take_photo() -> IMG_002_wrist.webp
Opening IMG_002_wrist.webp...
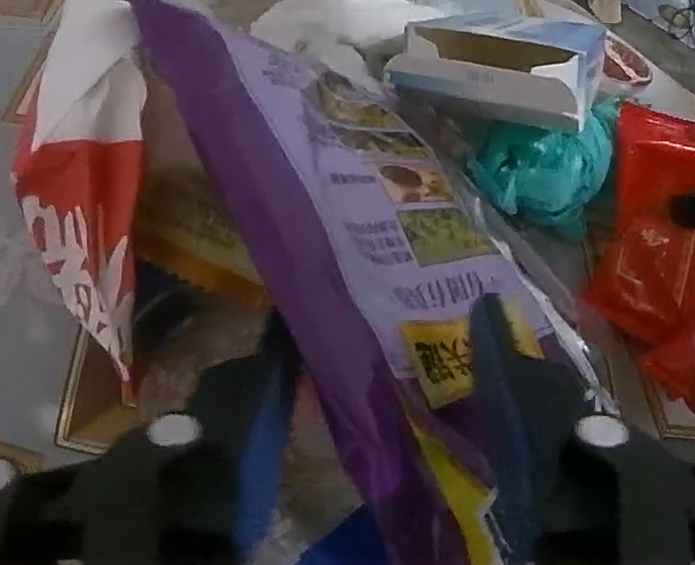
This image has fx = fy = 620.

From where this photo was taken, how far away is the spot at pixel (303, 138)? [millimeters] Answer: 137
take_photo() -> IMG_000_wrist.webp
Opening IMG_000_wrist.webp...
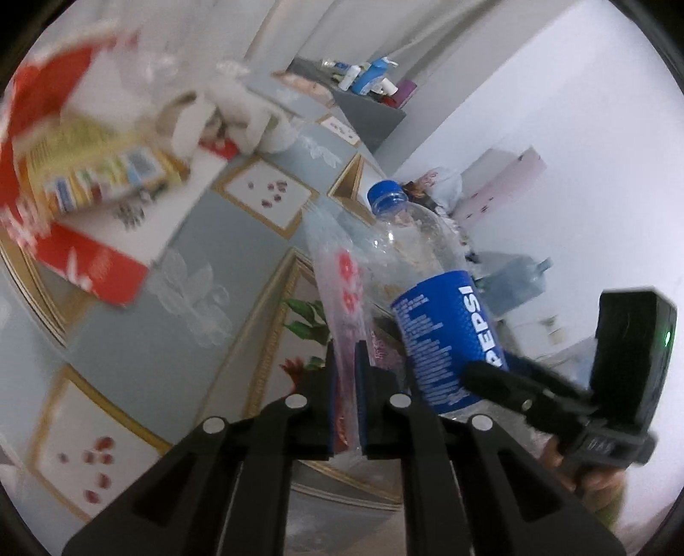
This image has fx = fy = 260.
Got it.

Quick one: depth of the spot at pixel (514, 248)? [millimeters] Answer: 1301
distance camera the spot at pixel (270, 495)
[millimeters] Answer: 43
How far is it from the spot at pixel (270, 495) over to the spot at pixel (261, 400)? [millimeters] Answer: 78
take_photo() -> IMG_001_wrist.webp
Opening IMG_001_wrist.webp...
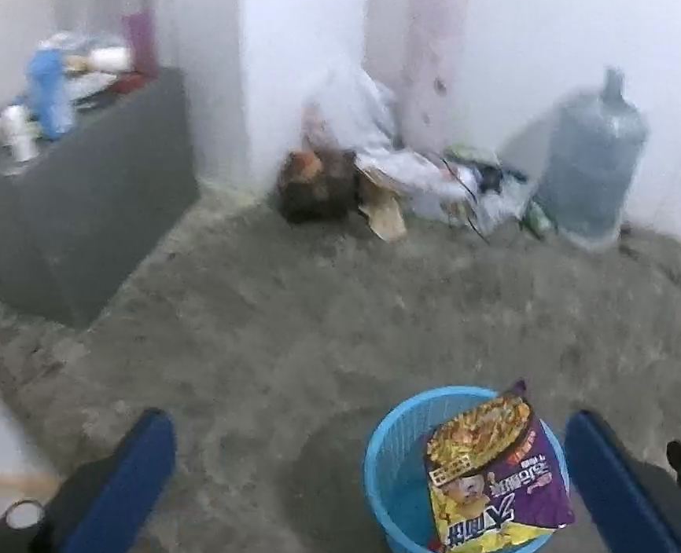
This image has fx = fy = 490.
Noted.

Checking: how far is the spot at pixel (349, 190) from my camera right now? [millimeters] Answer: 1186
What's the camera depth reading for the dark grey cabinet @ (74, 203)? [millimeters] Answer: 834
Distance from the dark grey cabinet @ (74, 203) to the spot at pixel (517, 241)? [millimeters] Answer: 1055
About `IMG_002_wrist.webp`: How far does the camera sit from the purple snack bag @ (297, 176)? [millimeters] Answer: 126
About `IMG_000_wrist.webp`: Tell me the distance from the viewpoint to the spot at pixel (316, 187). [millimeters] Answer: 218
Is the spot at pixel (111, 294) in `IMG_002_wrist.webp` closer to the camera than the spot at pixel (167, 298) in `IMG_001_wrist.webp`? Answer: yes
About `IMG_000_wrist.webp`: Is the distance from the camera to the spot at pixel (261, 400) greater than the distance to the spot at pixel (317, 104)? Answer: no
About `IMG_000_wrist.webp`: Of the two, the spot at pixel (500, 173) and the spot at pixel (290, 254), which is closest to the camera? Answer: spot at pixel (290, 254)
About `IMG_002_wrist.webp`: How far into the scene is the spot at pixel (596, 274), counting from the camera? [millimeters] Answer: 257
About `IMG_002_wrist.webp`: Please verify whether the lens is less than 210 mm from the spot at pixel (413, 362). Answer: yes
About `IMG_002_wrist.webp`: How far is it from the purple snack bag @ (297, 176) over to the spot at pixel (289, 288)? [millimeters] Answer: 26
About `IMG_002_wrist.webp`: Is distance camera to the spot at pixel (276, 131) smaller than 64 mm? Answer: no
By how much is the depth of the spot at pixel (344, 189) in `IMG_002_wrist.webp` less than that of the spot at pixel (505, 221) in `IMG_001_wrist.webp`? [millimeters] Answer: 1140
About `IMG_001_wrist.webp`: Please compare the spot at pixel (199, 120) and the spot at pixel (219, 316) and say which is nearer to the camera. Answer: spot at pixel (219, 316)
